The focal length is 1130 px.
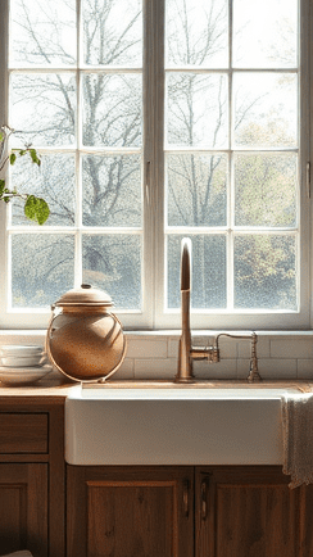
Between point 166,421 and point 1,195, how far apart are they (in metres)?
1.10

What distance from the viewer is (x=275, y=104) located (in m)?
4.75

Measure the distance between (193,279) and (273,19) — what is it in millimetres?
1157

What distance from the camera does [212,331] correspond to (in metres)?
4.74

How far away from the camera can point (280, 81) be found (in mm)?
4752

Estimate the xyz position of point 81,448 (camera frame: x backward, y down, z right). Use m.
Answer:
(-3.96, 0.59, -0.26)

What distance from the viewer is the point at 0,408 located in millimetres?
4041

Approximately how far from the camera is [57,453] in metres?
4.03

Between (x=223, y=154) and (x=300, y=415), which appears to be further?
(x=223, y=154)

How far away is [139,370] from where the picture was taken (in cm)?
463

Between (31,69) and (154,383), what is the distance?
1.41 m

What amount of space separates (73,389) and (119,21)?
5.24ft

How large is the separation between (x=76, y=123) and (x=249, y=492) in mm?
1714

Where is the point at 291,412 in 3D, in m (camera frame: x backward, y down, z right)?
(-3.95, 0.47, 0.47)

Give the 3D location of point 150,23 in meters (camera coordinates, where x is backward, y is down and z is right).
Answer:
(-4.72, -1.08, -0.02)

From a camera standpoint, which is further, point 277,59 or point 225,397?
point 277,59

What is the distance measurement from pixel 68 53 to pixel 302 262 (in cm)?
133

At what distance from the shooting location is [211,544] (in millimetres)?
4026

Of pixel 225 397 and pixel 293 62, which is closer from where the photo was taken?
pixel 225 397

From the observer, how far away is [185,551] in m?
4.02

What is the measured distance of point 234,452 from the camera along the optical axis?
3.97 meters
